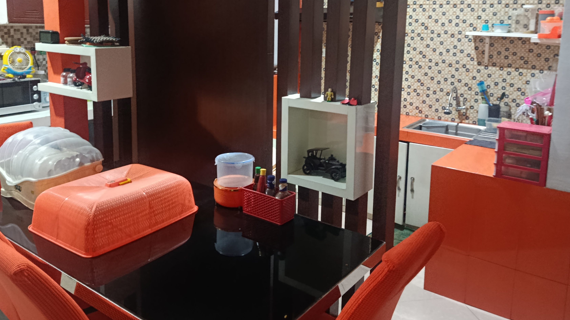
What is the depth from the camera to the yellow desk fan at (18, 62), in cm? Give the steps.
Edges: (1, 69), (34, 69)
Physical size parallel to the image plane ≈ 30.3 cm
Size in pixels = 34 − 1 = 33 px
Focal length ≈ 470 px
Distance = focal length × physical size / size in pixels = 470 × 30.3 / 33 = 431.5 cm
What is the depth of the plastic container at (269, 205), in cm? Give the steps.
Edges: (243, 202), (295, 208)
Physical size parallel to the image plane ≈ 24.6 cm
Size in pixels = √((295 − 243)² + (208 − 202)²) = 52 px
Distance = focal length × physical size / size in pixels = 470 × 24.6 / 52 = 222.3 cm
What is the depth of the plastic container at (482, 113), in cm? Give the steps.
Edges: (483, 102), (482, 125)
Physical size parallel to the image plane ≈ 19.6 cm
Size in pixels = √((483 − 482)² + (125 − 102)²) = 23 px
Distance = focal length × physical size / size in pixels = 470 × 19.6 / 23 = 400.5 cm
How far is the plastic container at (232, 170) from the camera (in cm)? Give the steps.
Edges: (215, 161), (254, 161)
Physical size parallel to the image plane ≈ 18.9 cm
Size in pixels = 254 − 215 = 39 px
Distance = focal length × physical size / size in pixels = 470 × 18.9 / 39 = 227.8 cm
